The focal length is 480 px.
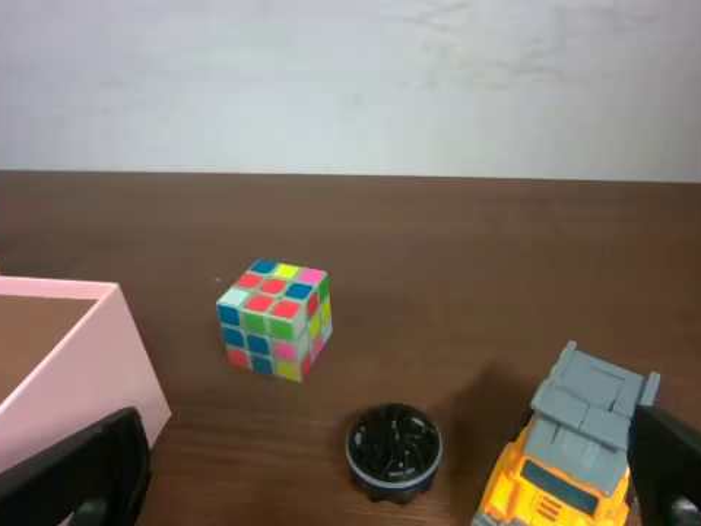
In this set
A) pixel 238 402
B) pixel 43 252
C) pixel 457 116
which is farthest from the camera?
pixel 457 116

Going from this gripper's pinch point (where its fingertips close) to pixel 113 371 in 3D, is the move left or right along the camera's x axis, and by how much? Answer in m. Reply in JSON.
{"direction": "left", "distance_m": 0.127}

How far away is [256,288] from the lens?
0.322m

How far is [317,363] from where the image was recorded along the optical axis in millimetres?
341

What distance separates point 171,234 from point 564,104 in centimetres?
47.6

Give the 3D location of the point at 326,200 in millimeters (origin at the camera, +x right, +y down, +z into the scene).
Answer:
(-28, -73, 562)

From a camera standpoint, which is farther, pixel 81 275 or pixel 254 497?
pixel 81 275

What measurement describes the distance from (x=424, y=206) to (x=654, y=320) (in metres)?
0.263

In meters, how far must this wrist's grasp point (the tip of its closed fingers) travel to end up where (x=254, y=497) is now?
0.196

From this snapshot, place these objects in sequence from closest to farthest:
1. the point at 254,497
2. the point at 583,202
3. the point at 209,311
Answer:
the point at 254,497 → the point at 209,311 → the point at 583,202

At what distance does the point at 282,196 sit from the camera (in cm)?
57.9

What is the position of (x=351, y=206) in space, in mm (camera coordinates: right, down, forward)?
(2, -65, 548)

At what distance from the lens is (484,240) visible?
0.472 meters

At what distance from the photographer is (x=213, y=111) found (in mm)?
607

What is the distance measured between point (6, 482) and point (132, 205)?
55.8 centimetres

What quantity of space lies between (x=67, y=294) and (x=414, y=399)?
0.210 metres

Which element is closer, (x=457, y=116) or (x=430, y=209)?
(x=430, y=209)

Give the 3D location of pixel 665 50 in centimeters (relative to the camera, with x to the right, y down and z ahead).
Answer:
(35.4, -23.9, 50.9)

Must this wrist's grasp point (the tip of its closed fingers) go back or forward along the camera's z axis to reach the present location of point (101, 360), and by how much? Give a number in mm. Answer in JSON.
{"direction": "forward", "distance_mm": 146}

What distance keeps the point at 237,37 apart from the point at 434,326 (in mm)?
417

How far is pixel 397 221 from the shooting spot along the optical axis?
513 mm

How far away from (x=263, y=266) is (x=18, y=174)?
0.527 metres

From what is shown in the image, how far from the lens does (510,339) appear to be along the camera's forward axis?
349 mm

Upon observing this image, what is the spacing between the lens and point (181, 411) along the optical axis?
31.1 centimetres

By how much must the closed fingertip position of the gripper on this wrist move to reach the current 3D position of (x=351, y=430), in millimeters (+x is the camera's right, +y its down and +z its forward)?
(-4, 59, 169)

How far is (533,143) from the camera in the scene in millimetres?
585

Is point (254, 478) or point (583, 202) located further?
point (583, 202)
